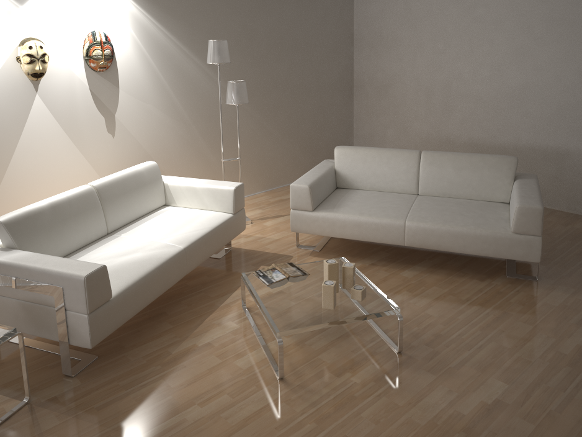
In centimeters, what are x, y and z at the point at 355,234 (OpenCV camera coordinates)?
(48, 12, 410)

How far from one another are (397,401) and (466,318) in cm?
93

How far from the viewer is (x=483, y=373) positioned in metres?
2.91

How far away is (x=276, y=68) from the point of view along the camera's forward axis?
18.7 feet

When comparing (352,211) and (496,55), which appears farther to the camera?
(496,55)

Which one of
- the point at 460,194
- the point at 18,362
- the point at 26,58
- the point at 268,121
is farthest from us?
the point at 268,121

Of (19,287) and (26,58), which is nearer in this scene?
(19,287)

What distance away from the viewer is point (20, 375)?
2.95m

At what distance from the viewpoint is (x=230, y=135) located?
5.47 metres

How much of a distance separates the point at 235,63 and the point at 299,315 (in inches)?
124

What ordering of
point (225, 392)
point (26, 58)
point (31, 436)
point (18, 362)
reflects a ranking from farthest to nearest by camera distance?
point (26, 58)
point (18, 362)
point (225, 392)
point (31, 436)

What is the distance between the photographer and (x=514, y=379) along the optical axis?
2.87 metres

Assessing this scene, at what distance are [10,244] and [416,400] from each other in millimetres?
2288

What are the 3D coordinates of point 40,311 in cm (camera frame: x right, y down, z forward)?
(-129, 47, 287)

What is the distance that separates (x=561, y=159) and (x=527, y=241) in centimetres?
187

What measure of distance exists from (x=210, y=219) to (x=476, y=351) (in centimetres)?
196

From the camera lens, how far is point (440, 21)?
5.56 meters

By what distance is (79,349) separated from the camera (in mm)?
3167

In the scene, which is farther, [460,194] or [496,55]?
[496,55]

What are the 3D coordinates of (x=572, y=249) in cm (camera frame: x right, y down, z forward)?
(221, 23, 438)

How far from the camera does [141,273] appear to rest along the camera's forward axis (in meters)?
3.17

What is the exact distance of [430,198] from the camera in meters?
4.36

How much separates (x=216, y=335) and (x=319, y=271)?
0.73 meters
